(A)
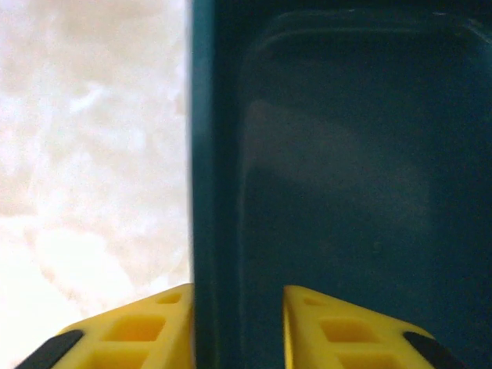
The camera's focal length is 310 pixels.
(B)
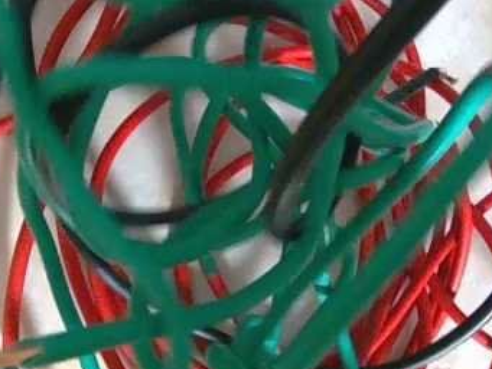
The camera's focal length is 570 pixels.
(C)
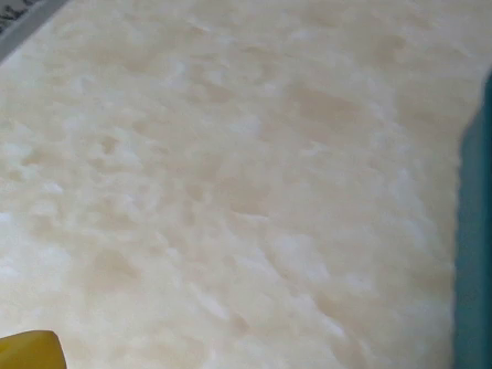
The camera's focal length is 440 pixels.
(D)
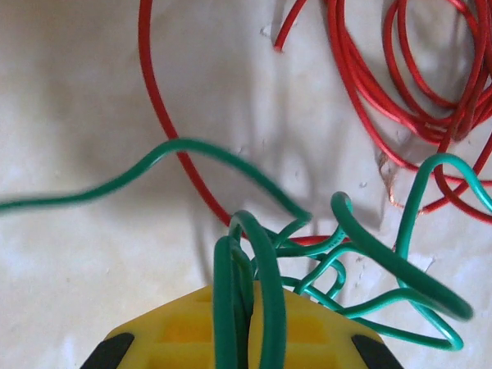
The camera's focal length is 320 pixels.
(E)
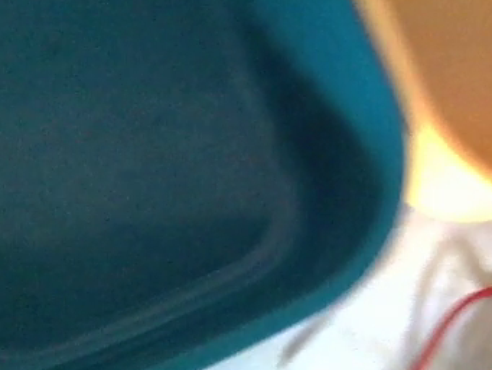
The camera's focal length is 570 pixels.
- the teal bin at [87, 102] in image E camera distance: 0.206 m
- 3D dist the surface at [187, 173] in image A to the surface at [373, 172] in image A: 0.085 m
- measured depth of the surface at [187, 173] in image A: 0.141 m
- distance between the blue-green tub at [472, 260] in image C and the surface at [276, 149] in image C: 0.140 m
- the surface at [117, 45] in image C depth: 0.334 m
